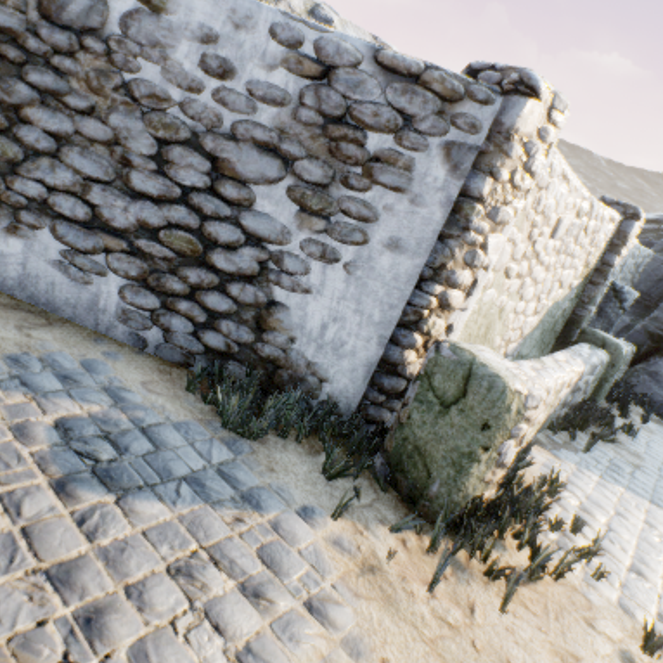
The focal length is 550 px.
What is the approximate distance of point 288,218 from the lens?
4.30m

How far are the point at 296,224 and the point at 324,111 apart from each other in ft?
2.91

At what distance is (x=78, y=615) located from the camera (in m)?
2.38

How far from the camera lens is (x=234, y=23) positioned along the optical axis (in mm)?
3870

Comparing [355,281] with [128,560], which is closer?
[128,560]

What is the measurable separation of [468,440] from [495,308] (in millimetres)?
2516

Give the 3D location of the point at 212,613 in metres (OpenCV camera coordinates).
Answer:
(-0.56, 1.27, 2.68)

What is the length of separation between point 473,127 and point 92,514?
3.54 meters

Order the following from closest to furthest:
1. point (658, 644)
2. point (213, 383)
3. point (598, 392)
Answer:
point (658, 644)
point (213, 383)
point (598, 392)

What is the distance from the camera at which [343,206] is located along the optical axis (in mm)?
4250

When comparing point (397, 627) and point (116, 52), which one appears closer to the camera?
point (397, 627)

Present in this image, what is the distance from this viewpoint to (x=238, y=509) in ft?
11.2

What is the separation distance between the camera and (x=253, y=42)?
3.91 m

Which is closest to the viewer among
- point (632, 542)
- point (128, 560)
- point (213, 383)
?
point (128, 560)

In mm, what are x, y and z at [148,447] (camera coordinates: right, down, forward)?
(-1163, 710, 3544)

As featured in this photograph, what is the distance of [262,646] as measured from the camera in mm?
2653

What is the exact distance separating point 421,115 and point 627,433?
6.87 metres

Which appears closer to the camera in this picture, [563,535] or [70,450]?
[70,450]

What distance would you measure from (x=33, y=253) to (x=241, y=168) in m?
1.88

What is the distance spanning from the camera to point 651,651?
3.89 meters

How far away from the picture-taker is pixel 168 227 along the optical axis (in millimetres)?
4338

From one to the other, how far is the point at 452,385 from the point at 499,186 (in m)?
1.54

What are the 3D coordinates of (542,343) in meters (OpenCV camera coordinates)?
(3.32, 0.13, 9.01)
